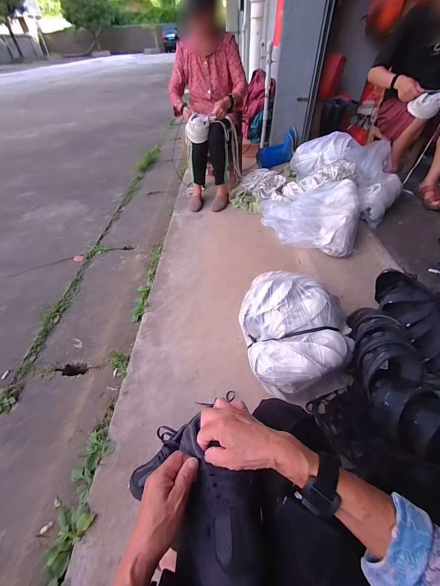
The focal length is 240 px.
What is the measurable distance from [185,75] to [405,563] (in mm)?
2035

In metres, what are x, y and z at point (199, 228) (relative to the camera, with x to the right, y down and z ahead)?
(-0.124, -0.392, 1.464)

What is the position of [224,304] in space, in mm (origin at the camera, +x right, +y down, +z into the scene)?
(18, 50, 1047)

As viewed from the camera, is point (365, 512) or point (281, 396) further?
point (281, 396)

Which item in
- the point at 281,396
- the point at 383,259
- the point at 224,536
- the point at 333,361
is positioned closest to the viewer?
the point at 224,536

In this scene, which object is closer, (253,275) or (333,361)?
(333,361)

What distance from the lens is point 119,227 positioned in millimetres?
1619

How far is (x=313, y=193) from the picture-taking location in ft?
4.32

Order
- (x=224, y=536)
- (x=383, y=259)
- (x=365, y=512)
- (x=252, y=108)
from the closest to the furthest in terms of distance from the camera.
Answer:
(x=365, y=512) < (x=224, y=536) < (x=383, y=259) < (x=252, y=108)

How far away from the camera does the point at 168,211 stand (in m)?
1.69

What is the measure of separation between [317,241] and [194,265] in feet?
1.99

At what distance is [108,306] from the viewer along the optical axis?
1127 millimetres

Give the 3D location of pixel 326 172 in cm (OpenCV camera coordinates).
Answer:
(58.3, -66.1, 132.9)

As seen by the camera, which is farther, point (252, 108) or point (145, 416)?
point (252, 108)

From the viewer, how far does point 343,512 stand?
260mm

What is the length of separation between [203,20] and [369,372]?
186.3 centimetres

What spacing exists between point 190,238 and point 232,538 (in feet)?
4.21

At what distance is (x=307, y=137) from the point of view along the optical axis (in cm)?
200.4

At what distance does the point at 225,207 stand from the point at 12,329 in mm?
1314

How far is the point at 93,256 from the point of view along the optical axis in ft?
4.61

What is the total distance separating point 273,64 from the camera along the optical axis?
5.773ft

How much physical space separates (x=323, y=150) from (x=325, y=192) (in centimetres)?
39.3

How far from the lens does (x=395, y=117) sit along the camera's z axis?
4.469ft
